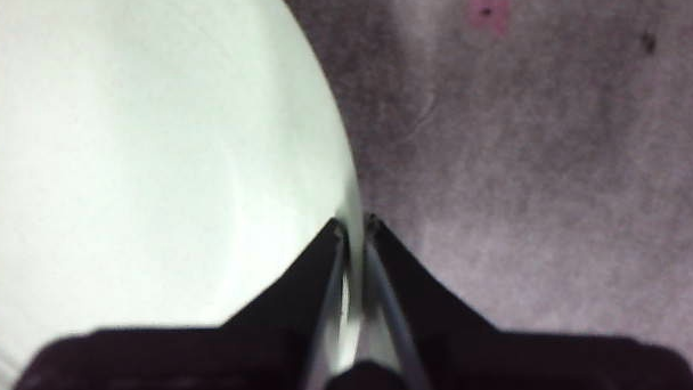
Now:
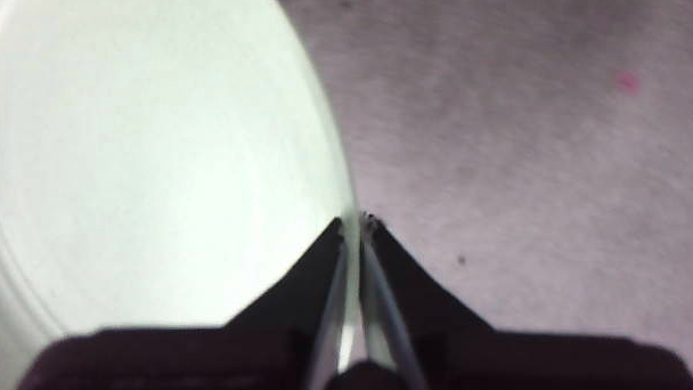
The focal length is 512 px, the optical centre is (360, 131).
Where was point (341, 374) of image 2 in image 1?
on the gripper
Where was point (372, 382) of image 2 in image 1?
on the gripper
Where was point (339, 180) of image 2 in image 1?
moved
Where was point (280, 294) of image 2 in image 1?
on the gripper
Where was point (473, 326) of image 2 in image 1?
on the gripper
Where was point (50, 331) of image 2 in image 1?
out of view
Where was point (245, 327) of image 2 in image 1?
on the gripper
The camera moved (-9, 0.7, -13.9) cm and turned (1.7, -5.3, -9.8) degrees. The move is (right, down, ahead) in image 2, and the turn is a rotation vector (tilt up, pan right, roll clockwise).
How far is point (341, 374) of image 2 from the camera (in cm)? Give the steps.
Same point in image 1: it moves with the camera, so can't triangulate
Estimated depth ≈ 7.3 cm
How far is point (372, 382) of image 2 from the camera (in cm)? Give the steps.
Same point in image 1: it moves with the camera, so can't triangulate
Estimated depth ≈ 7.2 cm
